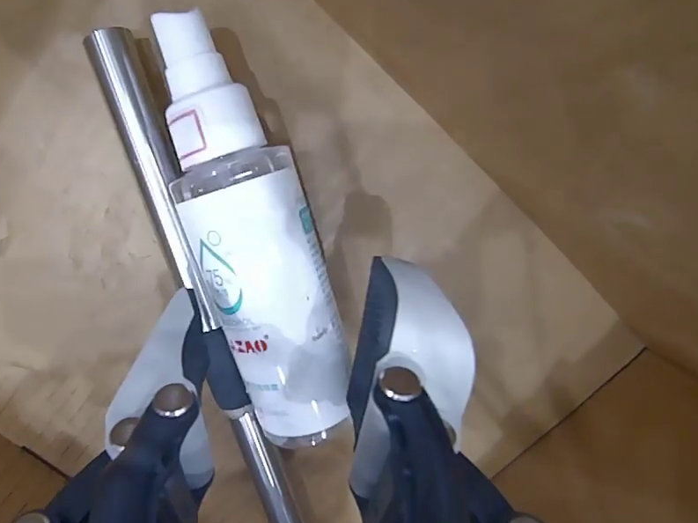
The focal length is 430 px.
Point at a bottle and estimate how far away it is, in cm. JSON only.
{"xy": [238, 194], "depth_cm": 12.5}
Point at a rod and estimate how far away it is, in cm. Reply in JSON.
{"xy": [113, 51], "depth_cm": 13.5}
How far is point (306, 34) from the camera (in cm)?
15.0
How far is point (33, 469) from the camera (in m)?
0.20
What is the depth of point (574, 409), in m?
0.20
